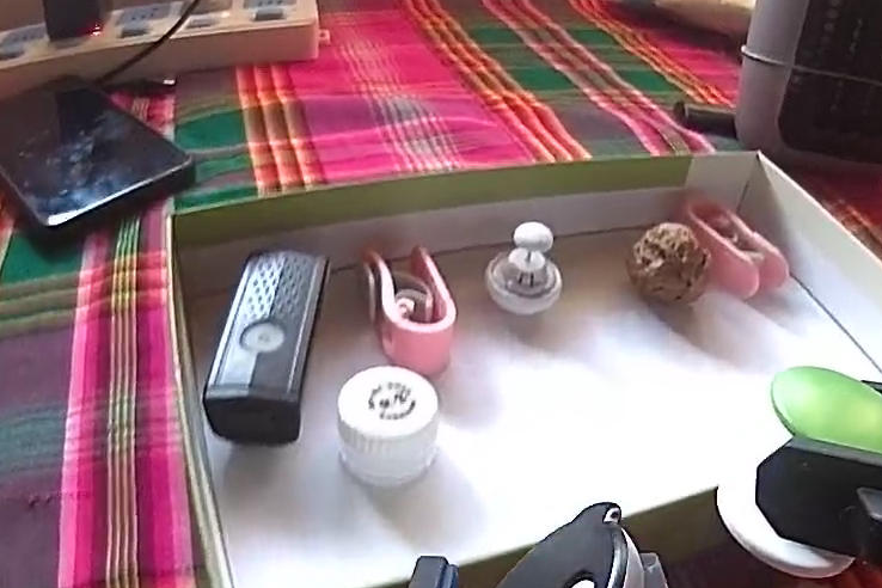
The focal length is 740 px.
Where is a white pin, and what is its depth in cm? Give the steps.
Location: (525, 277)
Edges: (485, 277), (556, 263)
Size in pixels = √((556 − 485)² + (277 − 263)²) = 72 px
Real size ≈ 2.4 cm
Distance from the camera = focal length × real size ÷ size in pixels = 740 × 2.4 ÷ 72 = 24.7 cm
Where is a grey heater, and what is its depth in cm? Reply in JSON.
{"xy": [846, 56], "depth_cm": 32.6}
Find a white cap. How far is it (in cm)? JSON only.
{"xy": [387, 422], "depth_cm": 18.6}
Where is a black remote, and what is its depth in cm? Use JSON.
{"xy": [268, 342], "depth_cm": 19.5}
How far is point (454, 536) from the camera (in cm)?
18.9
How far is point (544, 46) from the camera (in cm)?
46.2
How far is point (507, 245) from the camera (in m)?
0.279
